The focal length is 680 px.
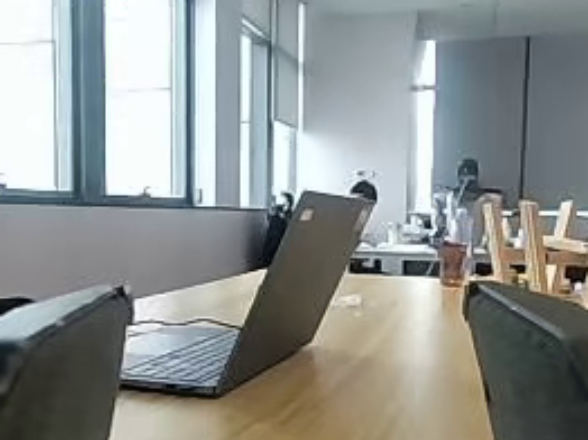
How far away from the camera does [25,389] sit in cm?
6.7

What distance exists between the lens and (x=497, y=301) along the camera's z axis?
0.292ft

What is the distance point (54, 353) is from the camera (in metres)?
0.074

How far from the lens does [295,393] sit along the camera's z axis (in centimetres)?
71.5

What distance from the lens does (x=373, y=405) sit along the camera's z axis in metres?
0.686

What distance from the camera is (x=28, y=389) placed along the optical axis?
6.7 centimetres

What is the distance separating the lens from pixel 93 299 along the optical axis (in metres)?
0.090

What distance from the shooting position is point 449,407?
27.19 inches

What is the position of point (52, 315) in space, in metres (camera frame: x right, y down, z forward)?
(-0.029, 0.011, 0.080)

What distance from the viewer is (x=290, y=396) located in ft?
2.304
